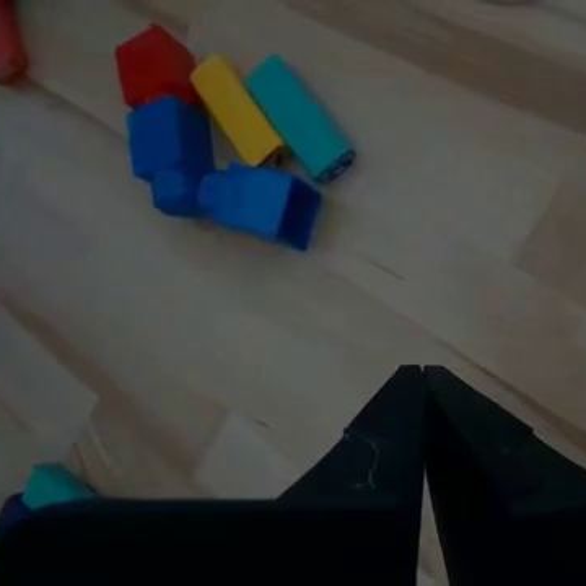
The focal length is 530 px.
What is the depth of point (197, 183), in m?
0.281
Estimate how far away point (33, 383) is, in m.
0.329
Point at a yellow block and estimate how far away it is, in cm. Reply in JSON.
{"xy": [218, 87], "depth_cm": 28.8}
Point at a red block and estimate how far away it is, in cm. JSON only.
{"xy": [153, 57], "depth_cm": 28.7}
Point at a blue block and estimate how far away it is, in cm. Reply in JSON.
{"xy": [310, 131], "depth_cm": 26.7}
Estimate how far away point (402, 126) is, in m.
0.266
